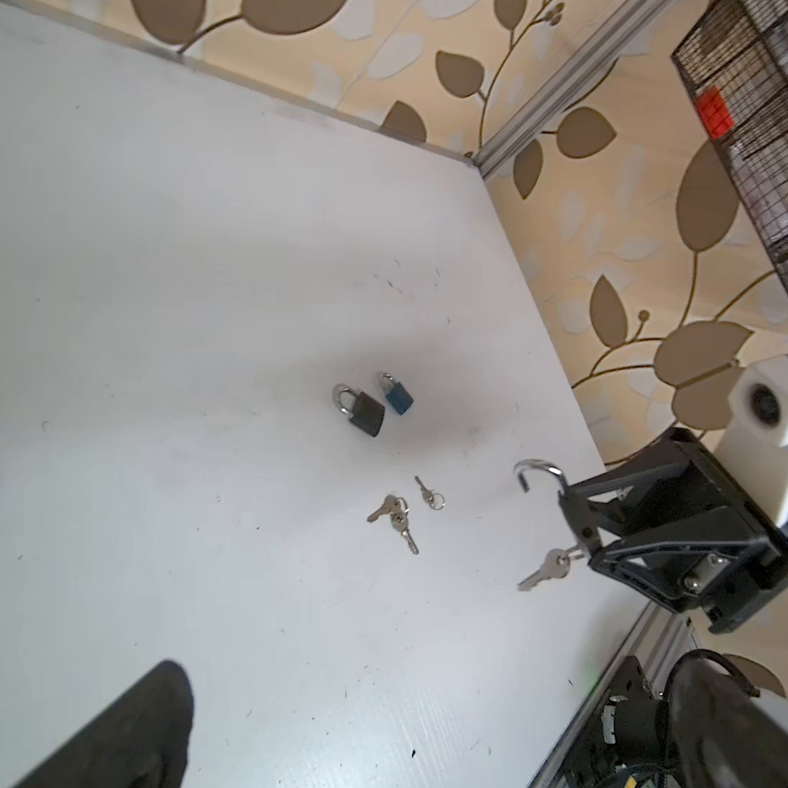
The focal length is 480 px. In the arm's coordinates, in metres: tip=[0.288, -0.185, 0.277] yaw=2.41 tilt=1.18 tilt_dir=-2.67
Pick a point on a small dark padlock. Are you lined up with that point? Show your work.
Small dark padlock: pixel (362, 412)
Spot straight below the gripper: (105, 731)
Error right in the image ≈ 0.130 m
Error up in the image ≈ 0.237 m
Image right, in the arm's axes = (cos(yaw), sin(yaw)) = (cos(2.41), sin(2.41)) = (-0.744, 0.668)
Image up, in the arm's axes = (-sin(yaw), cos(yaw)) = (-0.668, -0.744)
Move = error right * image right + error up * image up = 0.130 * (-0.744, 0.668) + 0.237 * (-0.668, -0.744) = (-0.255, -0.089) m
Target = tip + move = (0.288, -0.185) + (-0.255, -0.089) = (0.033, -0.274) m
Length of the move = sqrt((-0.255)^2 + (-0.089)^2) = 0.270 m
Lined up (within 0.02 m)? 0.270 >= 0.02, so no
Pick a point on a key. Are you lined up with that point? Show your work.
Key: pixel (396, 517)
Spot straight below the gripper: (105, 731)
Error right in the image ≈ 0.182 m
Error up in the image ≈ 0.158 m
Image right, in the arm's axes = (cos(yaw), sin(yaw)) = (cos(2.41), sin(2.41)) = (-0.744, 0.668)
Image up, in the arm's axes = (-sin(yaw), cos(yaw)) = (-0.668, -0.744)
Move = error right * image right + error up * image up = 0.182 * (-0.744, 0.668) + 0.158 * (-0.668, -0.744) = (-0.241, 0.004) m
Target = tip + move = (0.288, -0.185) + (-0.241, 0.004) = (0.047, -0.181) m
Length of the move = sqrt((-0.241)^2 + 0.004^2) = 0.241 m
Lined up (within 0.02 m)? 0.241 >= 0.02, so no
